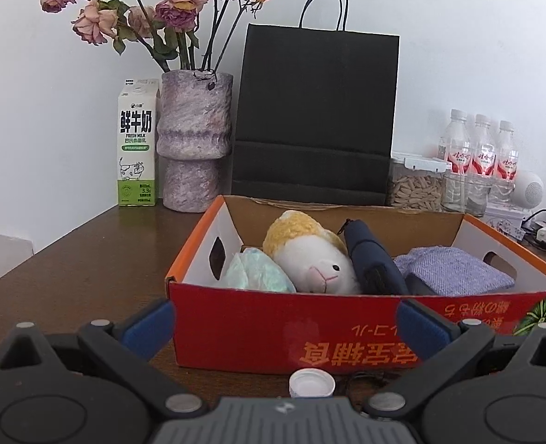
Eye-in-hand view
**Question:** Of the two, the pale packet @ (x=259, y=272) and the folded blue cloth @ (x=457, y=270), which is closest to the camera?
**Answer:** The pale packet

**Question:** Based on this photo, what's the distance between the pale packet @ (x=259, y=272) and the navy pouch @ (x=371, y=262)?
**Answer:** 3.2 inches

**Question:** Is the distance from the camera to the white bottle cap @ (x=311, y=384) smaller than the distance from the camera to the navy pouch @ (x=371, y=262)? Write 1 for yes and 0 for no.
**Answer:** 1

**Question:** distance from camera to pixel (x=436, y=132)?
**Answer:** 24.6 inches

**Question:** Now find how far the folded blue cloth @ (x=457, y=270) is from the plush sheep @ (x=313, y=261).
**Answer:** 5.5 inches

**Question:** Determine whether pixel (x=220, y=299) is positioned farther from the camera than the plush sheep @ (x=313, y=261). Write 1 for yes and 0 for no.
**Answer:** 0

